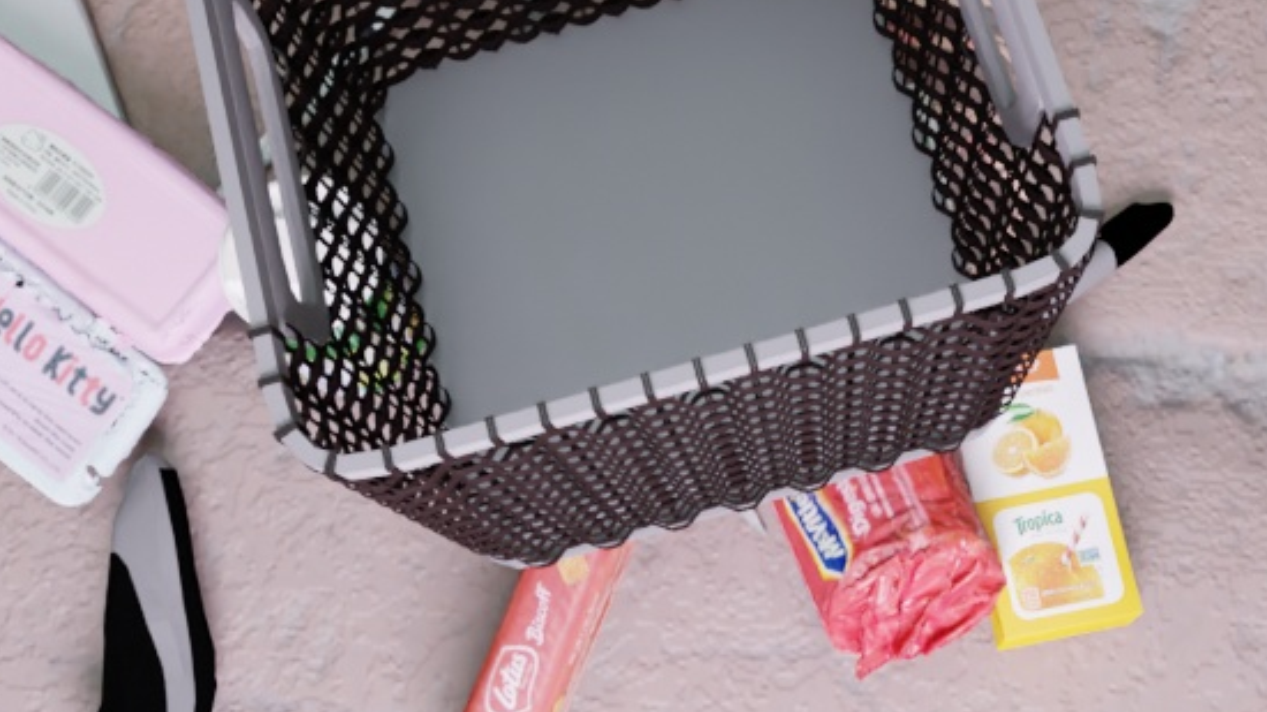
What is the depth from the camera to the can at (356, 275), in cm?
90.2
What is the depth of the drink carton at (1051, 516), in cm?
90.2
